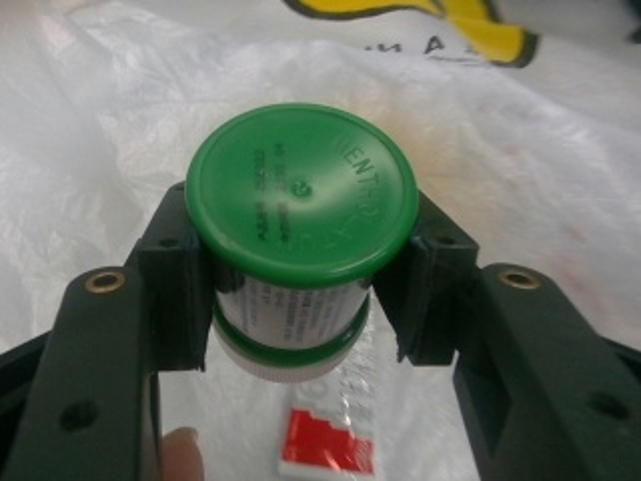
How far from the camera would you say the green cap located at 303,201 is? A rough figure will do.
From where the picture was taken, the green cap located at 303,201 is about 7 centimetres away.

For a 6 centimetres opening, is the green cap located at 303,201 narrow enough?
Yes.

